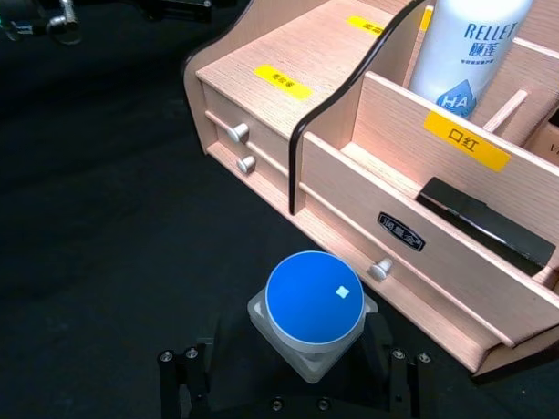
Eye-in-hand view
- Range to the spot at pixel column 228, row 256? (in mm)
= 272
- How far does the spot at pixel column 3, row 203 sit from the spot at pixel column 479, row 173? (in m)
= 0.371
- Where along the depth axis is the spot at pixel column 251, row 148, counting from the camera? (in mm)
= 280
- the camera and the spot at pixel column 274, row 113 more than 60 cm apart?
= no
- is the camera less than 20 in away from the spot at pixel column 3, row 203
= yes
